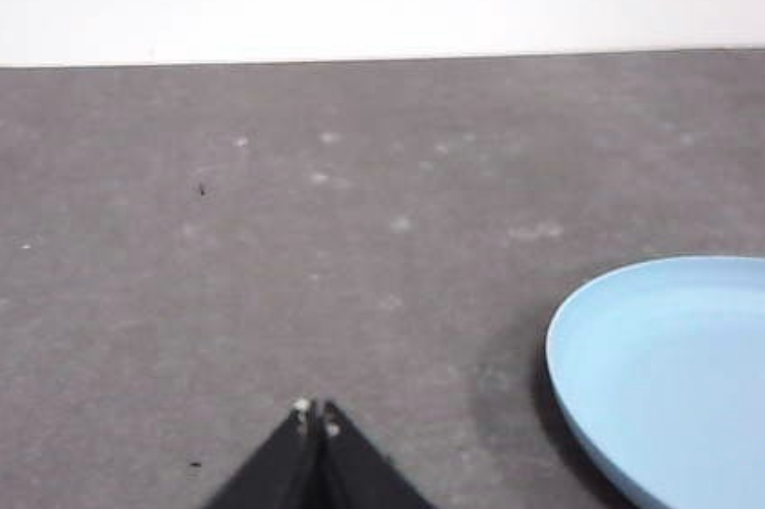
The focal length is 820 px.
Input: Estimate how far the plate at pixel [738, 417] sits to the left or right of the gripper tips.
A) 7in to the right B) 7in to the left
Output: A
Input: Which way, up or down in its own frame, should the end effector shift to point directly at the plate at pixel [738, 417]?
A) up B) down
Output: B
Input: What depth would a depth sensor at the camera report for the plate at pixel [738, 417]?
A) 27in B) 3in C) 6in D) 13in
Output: D
